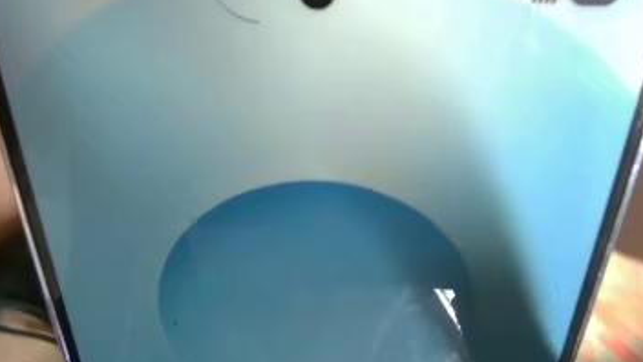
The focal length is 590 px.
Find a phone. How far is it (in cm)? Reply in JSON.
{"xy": [324, 112], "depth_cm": 6.5}
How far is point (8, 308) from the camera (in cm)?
47.7
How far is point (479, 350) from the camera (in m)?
0.080
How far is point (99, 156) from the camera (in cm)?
6.7
